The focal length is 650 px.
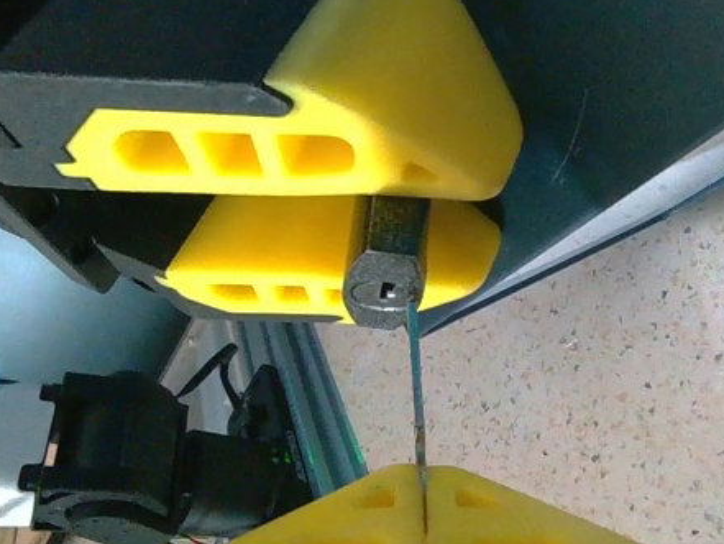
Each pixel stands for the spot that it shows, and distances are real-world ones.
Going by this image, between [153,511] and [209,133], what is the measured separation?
1.069 ft

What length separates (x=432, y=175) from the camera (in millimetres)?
94

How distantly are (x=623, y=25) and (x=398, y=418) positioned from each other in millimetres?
296

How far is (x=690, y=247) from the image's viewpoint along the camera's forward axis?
235mm

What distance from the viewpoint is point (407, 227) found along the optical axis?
100 millimetres

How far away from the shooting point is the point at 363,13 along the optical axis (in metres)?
0.08

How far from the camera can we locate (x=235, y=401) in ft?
1.66

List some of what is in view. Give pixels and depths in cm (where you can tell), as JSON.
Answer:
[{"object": "padlock", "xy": [386, 272], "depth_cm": 10.3}, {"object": "key", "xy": [416, 395]}]

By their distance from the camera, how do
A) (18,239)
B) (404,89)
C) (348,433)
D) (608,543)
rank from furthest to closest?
(18,239), (348,433), (404,89), (608,543)

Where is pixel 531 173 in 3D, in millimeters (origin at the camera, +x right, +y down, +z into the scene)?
(30, -17, 111)

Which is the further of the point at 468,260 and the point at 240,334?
the point at 240,334

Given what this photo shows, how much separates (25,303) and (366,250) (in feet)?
2.18

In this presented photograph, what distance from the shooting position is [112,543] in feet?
1.20

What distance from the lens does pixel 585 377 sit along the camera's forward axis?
0.26 meters

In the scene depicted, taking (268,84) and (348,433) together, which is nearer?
(268,84)

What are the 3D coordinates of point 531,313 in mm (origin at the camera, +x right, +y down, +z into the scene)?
(79, 19, 295)

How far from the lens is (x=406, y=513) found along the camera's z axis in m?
0.07

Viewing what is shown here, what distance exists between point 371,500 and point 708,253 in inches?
7.76
